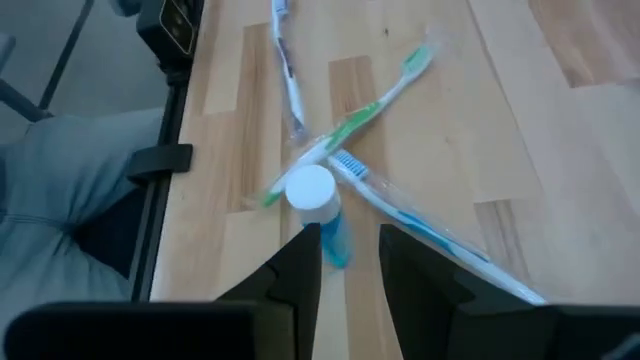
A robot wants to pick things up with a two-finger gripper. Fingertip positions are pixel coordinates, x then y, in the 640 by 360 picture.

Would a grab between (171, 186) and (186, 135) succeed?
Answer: Yes

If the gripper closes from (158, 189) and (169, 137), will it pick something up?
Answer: Yes

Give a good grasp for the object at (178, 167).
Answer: [[155, 187], [165, 139]]

